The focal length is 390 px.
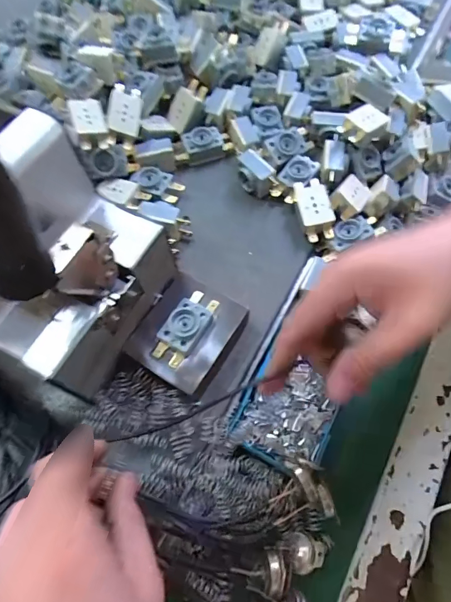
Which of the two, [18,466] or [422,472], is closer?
[18,466]

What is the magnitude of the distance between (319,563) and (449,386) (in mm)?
177

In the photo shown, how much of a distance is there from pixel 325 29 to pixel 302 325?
40.4 centimetres

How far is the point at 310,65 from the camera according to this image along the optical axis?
0.420 m

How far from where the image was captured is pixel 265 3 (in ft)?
1.548

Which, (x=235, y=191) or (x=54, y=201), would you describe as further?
(x=235, y=191)

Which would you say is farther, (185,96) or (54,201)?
(185,96)

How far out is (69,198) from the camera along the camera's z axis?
10.39 inches

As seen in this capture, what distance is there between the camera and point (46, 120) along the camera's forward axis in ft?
0.753

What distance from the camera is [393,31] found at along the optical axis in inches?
16.75

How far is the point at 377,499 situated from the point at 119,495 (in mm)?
200

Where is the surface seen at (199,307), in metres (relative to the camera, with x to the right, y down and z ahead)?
(-0.020, 0.005, 0.298)

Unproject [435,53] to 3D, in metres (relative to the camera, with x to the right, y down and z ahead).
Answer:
(0.280, -0.330, 0.529)

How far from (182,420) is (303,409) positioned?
9.6cm

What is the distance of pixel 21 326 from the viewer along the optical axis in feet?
0.819

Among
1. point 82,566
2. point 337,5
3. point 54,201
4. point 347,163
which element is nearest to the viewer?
point 82,566

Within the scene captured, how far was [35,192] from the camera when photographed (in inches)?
9.61

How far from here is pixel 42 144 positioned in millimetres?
231

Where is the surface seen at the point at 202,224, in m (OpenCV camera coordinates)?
(-0.021, -0.071, 0.368)

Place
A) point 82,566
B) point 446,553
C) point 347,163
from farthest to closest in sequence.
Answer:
point 347,163
point 446,553
point 82,566

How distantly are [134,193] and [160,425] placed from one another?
0.208 meters

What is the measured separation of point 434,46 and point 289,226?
1.208ft

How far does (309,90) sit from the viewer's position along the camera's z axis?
41.3cm
